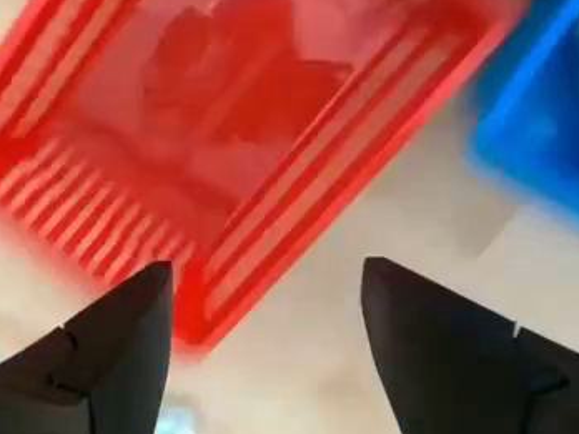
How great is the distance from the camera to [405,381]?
3.62 inches

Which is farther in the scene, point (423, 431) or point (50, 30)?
point (50, 30)

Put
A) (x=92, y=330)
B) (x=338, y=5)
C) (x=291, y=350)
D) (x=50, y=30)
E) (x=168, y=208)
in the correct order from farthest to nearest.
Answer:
(x=291, y=350), (x=168, y=208), (x=338, y=5), (x=50, y=30), (x=92, y=330)

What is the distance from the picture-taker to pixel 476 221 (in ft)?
0.787

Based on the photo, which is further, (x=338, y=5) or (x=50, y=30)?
(x=338, y=5)

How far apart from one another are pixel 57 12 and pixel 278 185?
99 mm

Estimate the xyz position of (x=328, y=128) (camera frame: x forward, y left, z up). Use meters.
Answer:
(0.203, -0.014, 0.033)

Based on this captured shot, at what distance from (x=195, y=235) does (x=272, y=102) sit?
0.064 m

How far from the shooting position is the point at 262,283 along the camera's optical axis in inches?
7.02

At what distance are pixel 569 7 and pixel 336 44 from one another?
0.253 feet

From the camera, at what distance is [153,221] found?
224mm

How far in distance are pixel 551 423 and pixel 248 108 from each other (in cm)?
17.1

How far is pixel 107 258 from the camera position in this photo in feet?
0.636

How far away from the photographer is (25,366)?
0.199ft

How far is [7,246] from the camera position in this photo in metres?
0.227

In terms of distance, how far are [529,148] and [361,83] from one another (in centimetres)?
6.8

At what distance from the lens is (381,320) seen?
0.326ft

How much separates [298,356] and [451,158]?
4.37 inches

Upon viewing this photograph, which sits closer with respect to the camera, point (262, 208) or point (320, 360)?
point (262, 208)

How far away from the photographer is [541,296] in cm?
25.5

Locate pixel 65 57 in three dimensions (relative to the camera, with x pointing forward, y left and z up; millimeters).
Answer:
(182, 80, 57)

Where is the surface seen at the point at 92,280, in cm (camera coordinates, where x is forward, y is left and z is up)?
(18.1, 6.9, -2.2)

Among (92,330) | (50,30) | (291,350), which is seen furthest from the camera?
(291,350)
